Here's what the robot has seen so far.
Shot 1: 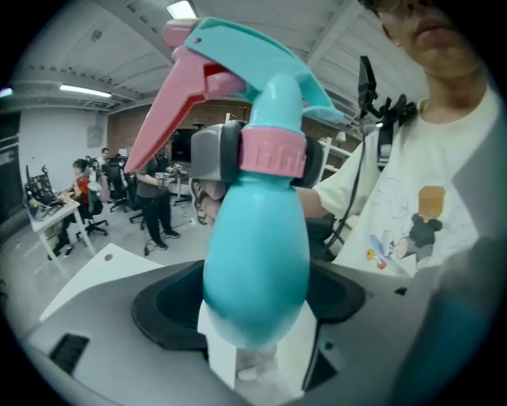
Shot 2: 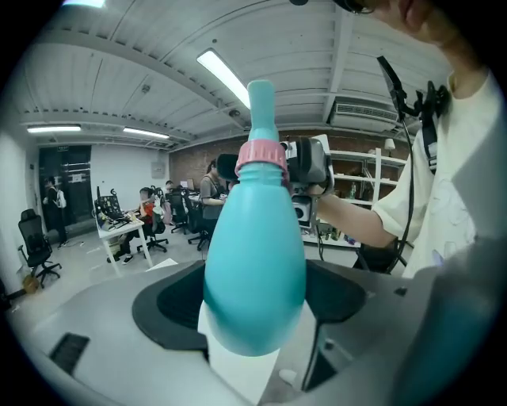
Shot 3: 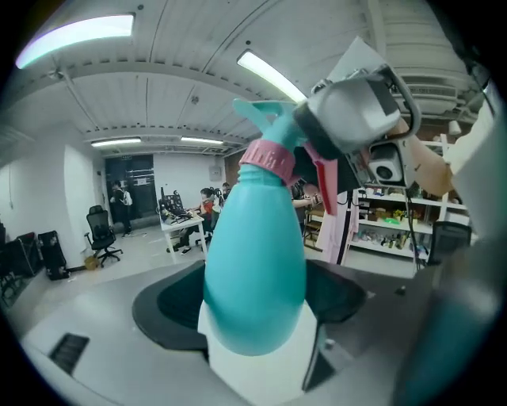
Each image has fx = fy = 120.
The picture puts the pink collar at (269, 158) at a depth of sixty-seven millimetres.
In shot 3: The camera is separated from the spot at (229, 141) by three thousand eight hundred nineteen millimetres.
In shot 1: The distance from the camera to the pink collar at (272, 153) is fifty-four millimetres.
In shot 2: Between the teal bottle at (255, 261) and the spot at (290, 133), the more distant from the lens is the spot at (290, 133).
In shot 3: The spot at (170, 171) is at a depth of four thousand fifty-eight millimetres.
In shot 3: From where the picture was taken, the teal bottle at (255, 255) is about fifty-nine millimetres away.
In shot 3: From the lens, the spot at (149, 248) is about two thousand one hundred ninety millimetres away.
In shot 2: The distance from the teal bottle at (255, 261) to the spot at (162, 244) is two thousand nine hundred ninety-seven millimetres.
